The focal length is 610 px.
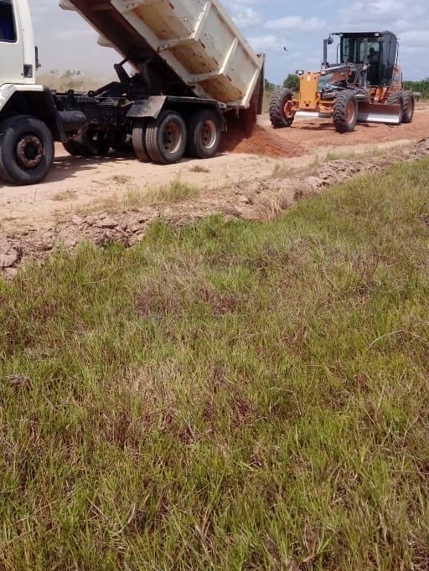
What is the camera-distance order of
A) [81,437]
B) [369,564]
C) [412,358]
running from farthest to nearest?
[412,358] > [81,437] > [369,564]

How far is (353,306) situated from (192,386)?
1440mm

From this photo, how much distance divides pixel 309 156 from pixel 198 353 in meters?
10.6

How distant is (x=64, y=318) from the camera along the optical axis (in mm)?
3805

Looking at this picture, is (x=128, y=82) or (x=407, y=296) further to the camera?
(x=128, y=82)

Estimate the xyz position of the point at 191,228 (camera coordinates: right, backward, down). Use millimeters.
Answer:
(-228, -5958, -570)

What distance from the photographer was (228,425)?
2.68 meters

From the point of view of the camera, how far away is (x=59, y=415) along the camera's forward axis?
8.97 ft

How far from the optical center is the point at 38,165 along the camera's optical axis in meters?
8.76

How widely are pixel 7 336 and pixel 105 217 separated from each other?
2873 millimetres

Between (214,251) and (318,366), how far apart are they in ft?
7.38

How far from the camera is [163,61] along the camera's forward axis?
1092 cm

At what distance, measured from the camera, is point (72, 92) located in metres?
9.96

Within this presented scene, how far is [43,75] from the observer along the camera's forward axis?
49.8 ft

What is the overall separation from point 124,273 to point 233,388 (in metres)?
1.94

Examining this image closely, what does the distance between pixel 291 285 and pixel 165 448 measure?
201cm

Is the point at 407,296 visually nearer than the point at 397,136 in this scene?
Yes

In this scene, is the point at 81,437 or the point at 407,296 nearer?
the point at 81,437

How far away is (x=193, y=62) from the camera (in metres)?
11.1

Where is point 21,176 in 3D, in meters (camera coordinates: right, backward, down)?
(-2.75, -8.47, -1.56)

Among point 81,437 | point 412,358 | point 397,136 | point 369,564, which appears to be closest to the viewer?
point 369,564

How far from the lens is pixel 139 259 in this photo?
498cm

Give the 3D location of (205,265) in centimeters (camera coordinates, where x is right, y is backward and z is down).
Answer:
(-7, -479, -16)
